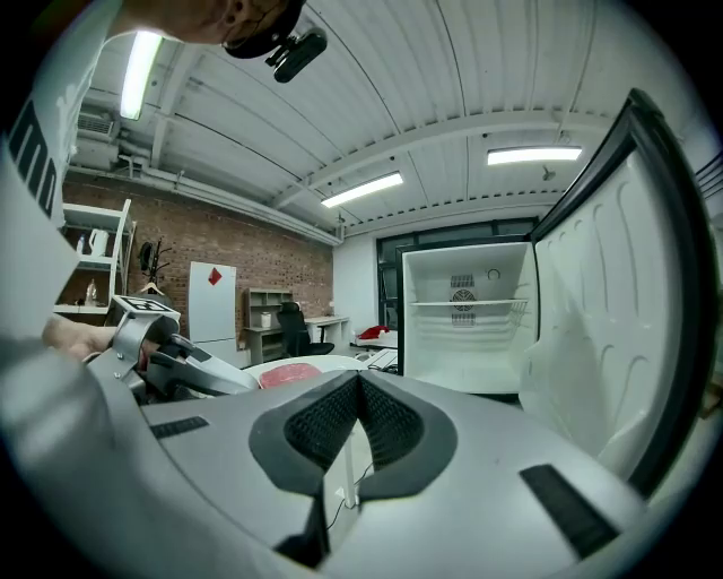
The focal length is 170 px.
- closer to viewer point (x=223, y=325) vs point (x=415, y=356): point (x=415, y=356)
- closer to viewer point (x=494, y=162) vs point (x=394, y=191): point (x=494, y=162)
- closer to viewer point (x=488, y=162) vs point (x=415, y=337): point (x=415, y=337)
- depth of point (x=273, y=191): 2.49 meters
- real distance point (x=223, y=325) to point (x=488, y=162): 3.48 meters
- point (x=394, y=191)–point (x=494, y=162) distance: 1.62 meters
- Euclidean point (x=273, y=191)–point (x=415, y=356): 3.14 meters
